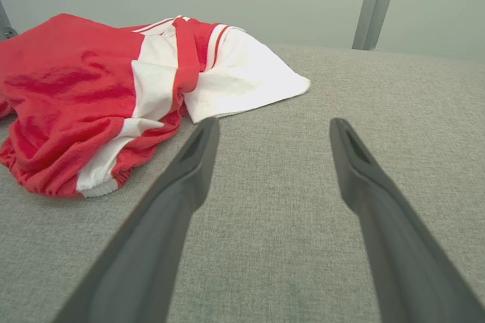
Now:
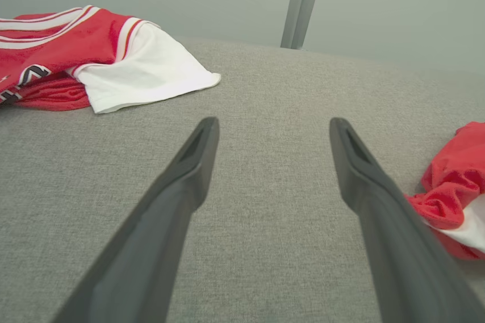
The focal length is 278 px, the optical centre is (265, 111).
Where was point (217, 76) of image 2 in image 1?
[307, 82]
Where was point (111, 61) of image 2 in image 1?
[202, 69]
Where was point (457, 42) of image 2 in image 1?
out of view
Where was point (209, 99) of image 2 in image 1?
[302, 107]
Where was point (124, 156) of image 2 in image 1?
[227, 167]
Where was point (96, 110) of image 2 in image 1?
[195, 120]
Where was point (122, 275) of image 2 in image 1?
on the gripper
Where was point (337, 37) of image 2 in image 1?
[414, 36]
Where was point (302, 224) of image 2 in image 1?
hidden
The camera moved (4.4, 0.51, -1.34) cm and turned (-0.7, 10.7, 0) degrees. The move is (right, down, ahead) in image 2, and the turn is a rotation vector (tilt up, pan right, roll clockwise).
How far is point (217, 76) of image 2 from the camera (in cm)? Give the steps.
Same point in image 1: (307, 82)
Lens distortion: small
Without the rotation = (307, 82) rotated by (0.7, -10.7, 0) degrees = (255, 79)
Disparity in x = 255 - 217 = 38 px
Pixels from centre = 255 - 265 = -10 px
Depth = (focal length * move right - pixels from centre * move ahead) / disparity = (278 * 4.4 - (-10) * (-1.34)) / 38 = (1223.2 - 13.4) / 38 = 1209.8 / 38 = 31.8 cm
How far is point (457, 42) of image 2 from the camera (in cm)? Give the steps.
Same point in image 1: out of view, so can't triangulate
Depth ~ 84.3 cm
